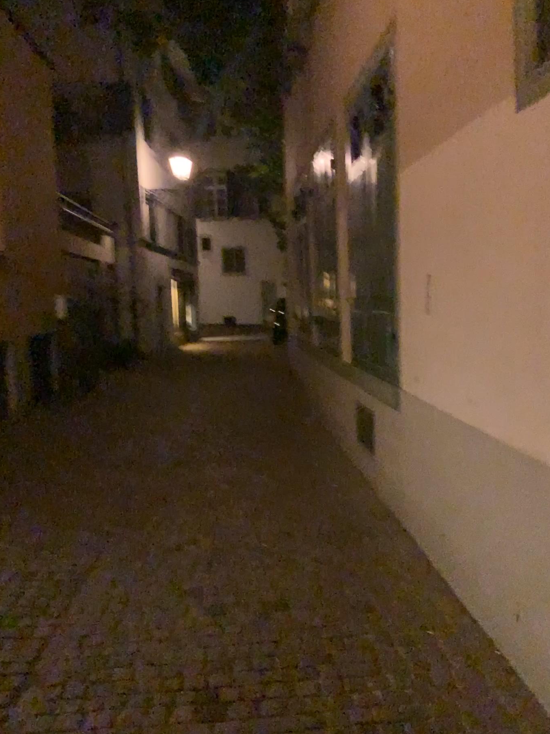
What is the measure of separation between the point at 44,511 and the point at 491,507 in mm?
3221

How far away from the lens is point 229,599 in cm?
322

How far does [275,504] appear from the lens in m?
4.54

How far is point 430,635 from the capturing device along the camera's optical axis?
2.77 metres

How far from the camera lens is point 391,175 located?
396 centimetres

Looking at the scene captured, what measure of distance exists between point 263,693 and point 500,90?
238 centimetres

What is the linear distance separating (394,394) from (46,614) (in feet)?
8.10

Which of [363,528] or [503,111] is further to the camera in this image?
[363,528]

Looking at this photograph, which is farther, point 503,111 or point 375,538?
point 375,538

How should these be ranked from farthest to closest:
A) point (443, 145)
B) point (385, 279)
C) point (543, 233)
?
point (385, 279) → point (443, 145) → point (543, 233)

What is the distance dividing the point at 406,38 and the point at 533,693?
3.09m

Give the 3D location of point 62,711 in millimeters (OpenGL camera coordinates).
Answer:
(-795, -1289, -2434)

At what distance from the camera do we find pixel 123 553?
12.6ft

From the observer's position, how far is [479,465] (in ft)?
8.74

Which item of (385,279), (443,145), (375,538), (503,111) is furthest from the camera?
(385,279)

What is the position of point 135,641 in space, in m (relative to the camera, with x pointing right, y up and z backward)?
(-0.62, -1.22, -2.88)

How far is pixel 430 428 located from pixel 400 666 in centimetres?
119

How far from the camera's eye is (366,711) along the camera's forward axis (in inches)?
91.3

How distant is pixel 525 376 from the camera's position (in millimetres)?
2220

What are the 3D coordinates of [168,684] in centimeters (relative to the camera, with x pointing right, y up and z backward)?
(-42, -125, -255)

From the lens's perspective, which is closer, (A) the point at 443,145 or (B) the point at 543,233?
(B) the point at 543,233

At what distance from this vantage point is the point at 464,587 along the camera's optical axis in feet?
9.68

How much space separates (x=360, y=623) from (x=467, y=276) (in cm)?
160
